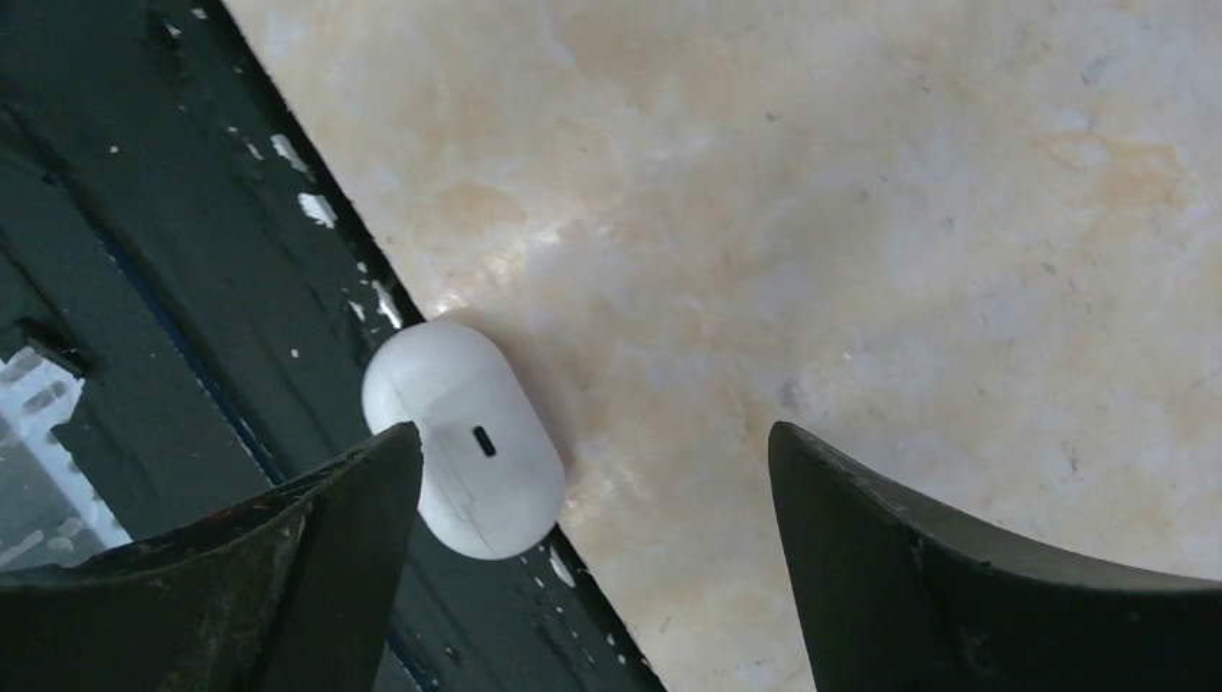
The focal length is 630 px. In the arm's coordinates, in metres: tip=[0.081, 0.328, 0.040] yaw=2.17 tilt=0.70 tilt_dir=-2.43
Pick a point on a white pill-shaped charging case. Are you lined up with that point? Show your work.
White pill-shaped charging case: pixel (443, 385)
Going straight down, the gripper lands at: (605, 405)
Gap right in the image ≈ -0.038 m
Gap up in the image ≈ 0.009 m
Image right, in the arm's axes = (cos(yaw), sin(yaw)) = (cos(2.17), sin(2.17)) = (-0.564, 0.826)
Image up, in the arm's axes = (-sin(yaw), cos(yaw)) = (-0.826, -0.564)
Move = gap right × image right + gap up × image up = -0.038 × (-0.564, 0.826) + 0.009 × (-0.826, -0.564) = (0.014, -0.036) m
New position = tip + move = (0.081, 0.328) + (0.014, -0.036) = (0.095, 0.292) m
Length of the move = √(0.014² + (-0.036)²) = 0.039 m
Lined up (within 0.02 m)? 0.039 ≥ 0.02, so no
